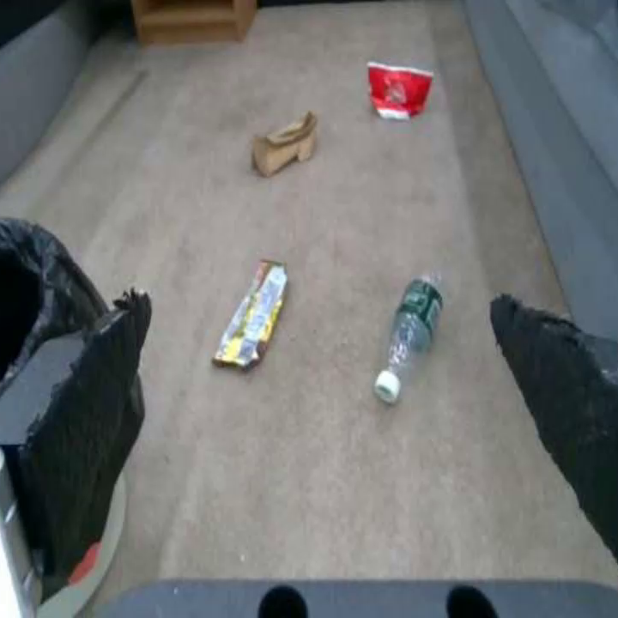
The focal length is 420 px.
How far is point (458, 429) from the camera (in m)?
0.554
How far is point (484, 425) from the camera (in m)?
0.555
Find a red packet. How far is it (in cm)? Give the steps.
Location: (400, 88)
Edge pixels: (370, 89), (426, 97)
Size in pixels = √((426 − 370)² + (97 − 89)²) = 57 px
Actual size ≈ 14.1 cm
Distance = focal length × actual size / size in pixels = 420 × 14.1 / 57 = 103.9 cm
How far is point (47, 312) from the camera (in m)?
0.334
